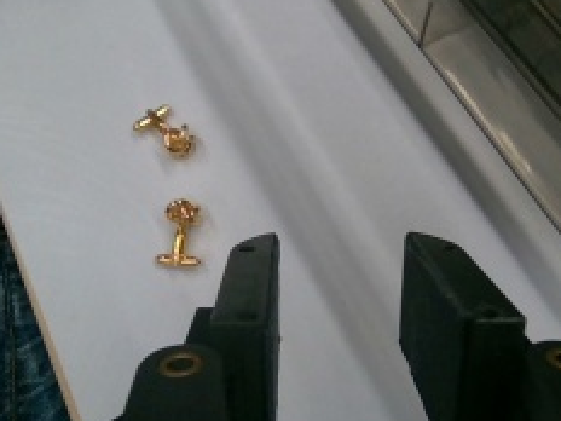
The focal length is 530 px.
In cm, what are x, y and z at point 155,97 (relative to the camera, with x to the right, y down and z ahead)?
(-5.3, -4.8, 23.0)

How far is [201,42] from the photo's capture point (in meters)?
0.241

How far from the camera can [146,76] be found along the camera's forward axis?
23.4 cm

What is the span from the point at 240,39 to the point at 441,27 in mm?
123

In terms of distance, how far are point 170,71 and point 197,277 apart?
0.310ft

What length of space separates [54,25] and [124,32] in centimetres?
3.2

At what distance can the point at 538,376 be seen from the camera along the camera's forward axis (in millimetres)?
64

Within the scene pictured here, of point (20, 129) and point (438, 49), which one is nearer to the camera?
point (438, 49)

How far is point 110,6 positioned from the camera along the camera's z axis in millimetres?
249

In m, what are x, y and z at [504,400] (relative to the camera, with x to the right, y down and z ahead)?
(0.032, 0.027, 0.073)

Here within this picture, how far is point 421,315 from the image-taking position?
3.47 inches

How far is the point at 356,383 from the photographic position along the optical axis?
18.3cm

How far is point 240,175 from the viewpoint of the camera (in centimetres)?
21.5

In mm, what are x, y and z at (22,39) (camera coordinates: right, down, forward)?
(-115, -76, 242)

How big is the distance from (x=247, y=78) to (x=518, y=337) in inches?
7.28

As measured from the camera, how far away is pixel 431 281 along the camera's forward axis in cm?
8.4

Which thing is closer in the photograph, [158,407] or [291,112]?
[158,407]

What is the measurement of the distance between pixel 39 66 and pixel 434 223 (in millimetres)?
182

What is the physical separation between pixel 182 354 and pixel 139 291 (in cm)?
13.4

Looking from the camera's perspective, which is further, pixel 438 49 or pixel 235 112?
pixel 235 112

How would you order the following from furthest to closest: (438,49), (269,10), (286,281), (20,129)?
(269,10), (20,129), (286,281), (438,49)

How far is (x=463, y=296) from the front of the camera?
7.6cm

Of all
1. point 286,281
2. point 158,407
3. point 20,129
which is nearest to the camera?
point 158,407
